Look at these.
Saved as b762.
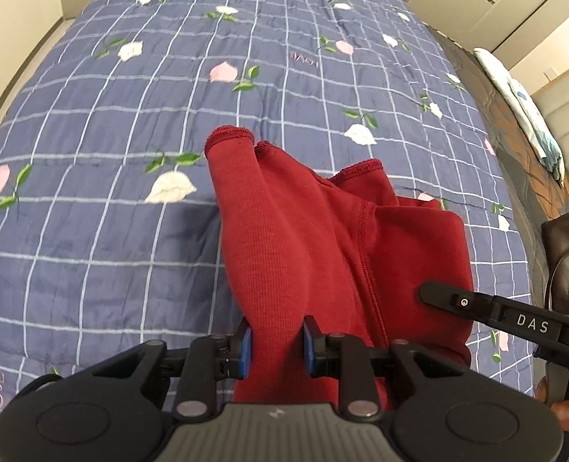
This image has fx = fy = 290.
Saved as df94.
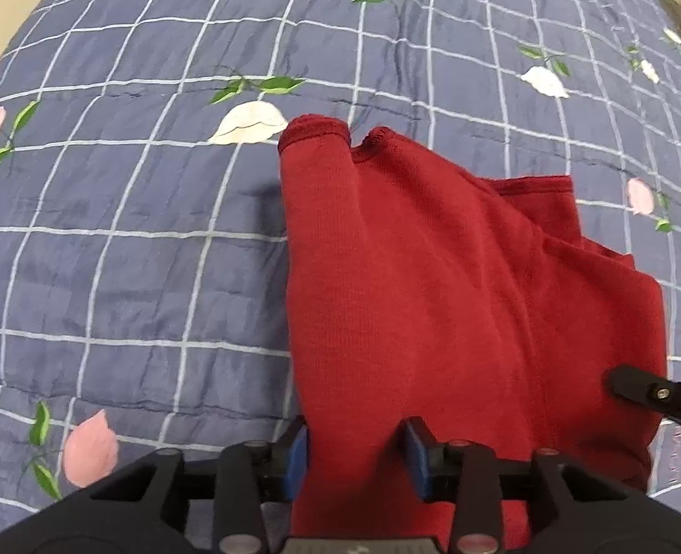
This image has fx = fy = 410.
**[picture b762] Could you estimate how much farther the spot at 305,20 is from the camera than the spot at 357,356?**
Depth difference is 43.7 cm.

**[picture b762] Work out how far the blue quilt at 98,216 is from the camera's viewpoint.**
I'd say 25.7 cm.

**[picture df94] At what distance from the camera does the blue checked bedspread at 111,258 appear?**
22.1 cm or so.

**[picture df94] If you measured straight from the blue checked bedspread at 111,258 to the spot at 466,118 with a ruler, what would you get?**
I'd say 27.7 cm.

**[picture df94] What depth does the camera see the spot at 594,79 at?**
34.3 cm from the camera.

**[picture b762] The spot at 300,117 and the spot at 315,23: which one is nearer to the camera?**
Going with the spot at 300,117.

